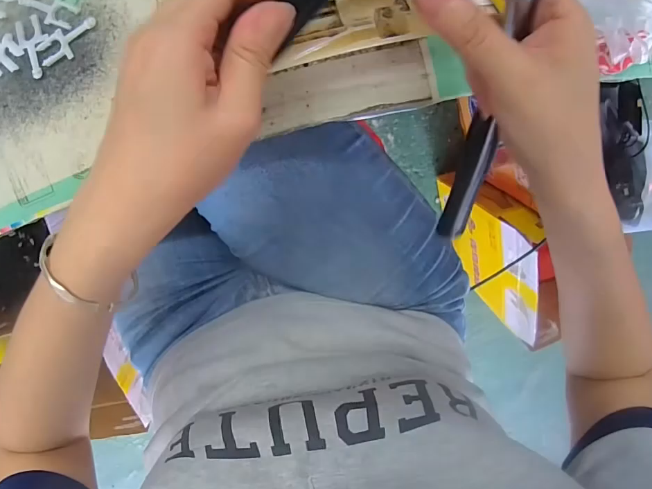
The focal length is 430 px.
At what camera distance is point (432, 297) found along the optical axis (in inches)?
14.31

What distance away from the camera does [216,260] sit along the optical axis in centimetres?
39.3

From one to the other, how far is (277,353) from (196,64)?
213mm

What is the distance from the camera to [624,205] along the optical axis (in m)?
0.566

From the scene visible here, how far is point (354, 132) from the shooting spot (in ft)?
1.047

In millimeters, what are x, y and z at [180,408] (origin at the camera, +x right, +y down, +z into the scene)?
(-111, 127, 298)

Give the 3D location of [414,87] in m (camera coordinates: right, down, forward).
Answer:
(0.056, -0.096, 0.246)

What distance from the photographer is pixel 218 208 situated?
12.32 inches

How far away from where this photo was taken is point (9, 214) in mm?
231

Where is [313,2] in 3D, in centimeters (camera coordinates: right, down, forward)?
(-0.2, -9.8, 15.3)

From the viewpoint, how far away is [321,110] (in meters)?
0.243

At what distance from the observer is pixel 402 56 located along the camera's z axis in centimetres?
23.8

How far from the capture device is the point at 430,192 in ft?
3.255
